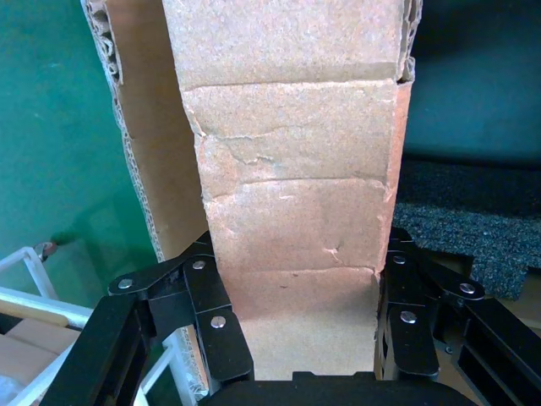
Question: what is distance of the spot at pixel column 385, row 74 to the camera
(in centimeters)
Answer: Roughly 9 centimeters.

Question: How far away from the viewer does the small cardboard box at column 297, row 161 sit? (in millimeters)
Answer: About 102 millimeters from the camera.

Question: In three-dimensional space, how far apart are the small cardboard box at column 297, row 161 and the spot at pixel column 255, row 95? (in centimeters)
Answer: Straight line: 2 centimeters.

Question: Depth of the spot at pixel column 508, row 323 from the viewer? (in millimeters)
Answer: 94 millimeters from the camera.

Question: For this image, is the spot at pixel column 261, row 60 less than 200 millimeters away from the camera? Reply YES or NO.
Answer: YES

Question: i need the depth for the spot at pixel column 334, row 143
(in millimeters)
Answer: Close to 99 millimeters.

